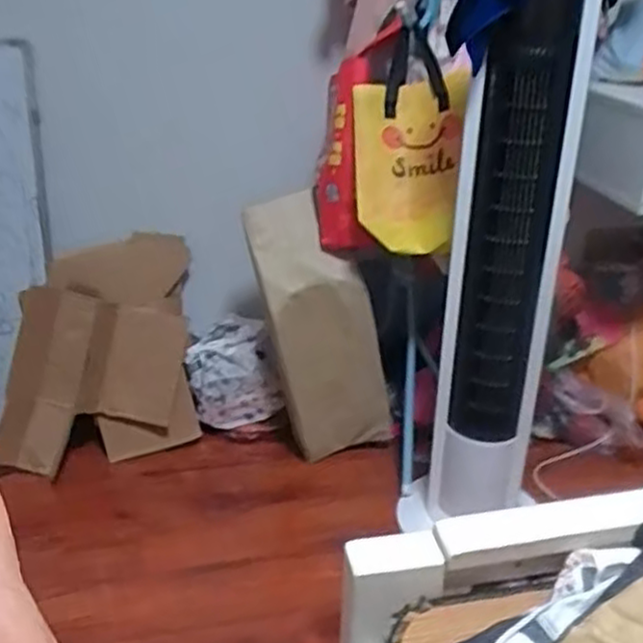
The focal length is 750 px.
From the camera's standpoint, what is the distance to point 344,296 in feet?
4.87

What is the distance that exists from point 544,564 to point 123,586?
31.78 inches

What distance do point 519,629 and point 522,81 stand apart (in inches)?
31.19

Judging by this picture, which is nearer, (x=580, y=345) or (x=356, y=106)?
(x=356, y=106)

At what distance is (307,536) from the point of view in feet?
4.67

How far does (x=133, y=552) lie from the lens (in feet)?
4.53

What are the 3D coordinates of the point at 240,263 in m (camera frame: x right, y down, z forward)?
(-0.179, -0.128, 1.659)

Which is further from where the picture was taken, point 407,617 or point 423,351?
point 423,351

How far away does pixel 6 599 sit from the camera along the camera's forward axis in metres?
0.15

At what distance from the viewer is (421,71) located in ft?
4.27

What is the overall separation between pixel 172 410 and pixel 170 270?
0.31 meters

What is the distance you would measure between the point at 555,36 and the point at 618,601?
2.581ft

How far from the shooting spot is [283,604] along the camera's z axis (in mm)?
1310

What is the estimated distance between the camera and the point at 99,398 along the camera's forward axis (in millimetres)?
1627

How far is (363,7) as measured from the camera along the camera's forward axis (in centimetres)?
154.9

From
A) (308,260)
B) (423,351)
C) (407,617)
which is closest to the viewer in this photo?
(407,617)

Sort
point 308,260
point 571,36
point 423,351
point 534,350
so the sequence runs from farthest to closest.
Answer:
point 423,351, point 308,260, point 534,350, point 571,36

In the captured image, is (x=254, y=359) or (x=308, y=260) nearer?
(x=308, y=260)

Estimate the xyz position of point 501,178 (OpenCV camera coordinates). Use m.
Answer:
(0.281, -0.223, 1.177)

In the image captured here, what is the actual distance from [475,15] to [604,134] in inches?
15.76

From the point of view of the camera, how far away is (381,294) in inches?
61.93

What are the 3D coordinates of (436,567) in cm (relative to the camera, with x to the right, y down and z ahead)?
(11.9, 25.4, 77.2)

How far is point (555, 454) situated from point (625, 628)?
1136 millimetres
